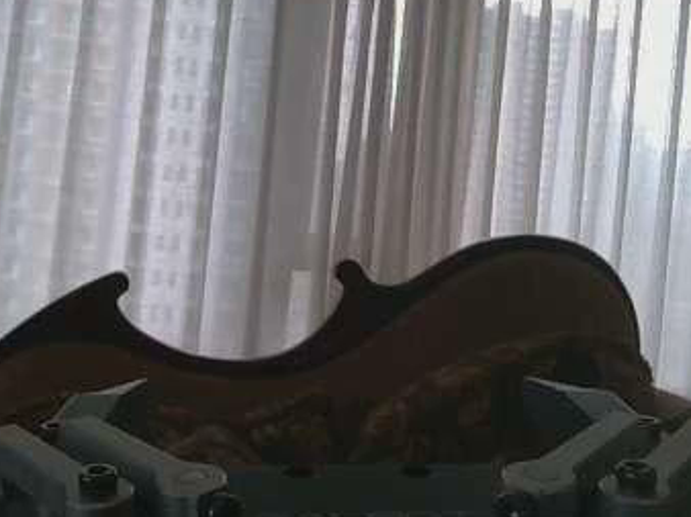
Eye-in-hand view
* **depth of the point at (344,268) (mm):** 1973
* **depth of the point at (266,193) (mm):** 2488
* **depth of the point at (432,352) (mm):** 1945
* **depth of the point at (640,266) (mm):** 2855
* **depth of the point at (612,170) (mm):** 2817
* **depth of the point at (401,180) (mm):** 2620
